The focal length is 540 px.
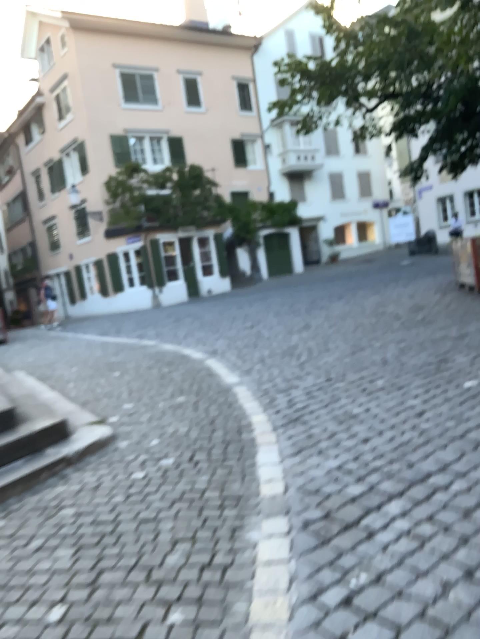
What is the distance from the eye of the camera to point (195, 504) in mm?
2898

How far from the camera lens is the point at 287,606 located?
1.97 metres

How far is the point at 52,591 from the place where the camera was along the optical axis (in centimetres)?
223

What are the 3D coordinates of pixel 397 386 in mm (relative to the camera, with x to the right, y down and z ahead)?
(1350, 634, 4586)

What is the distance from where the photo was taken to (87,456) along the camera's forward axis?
3789mm

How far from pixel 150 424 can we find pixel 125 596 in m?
2.28

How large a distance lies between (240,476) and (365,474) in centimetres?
73

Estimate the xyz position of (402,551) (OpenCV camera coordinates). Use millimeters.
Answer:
(671, 982, 2211)

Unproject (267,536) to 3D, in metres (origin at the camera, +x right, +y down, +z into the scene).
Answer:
(0.13, 1.03, 2.48)

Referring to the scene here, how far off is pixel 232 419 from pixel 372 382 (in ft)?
4.49

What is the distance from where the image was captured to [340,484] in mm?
2918

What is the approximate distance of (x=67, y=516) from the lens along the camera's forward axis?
290 cm

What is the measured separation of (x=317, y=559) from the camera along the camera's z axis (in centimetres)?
225

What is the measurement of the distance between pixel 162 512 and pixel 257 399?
2136mm

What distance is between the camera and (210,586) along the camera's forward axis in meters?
2.15

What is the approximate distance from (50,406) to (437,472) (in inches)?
121

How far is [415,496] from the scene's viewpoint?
2641 millimetres
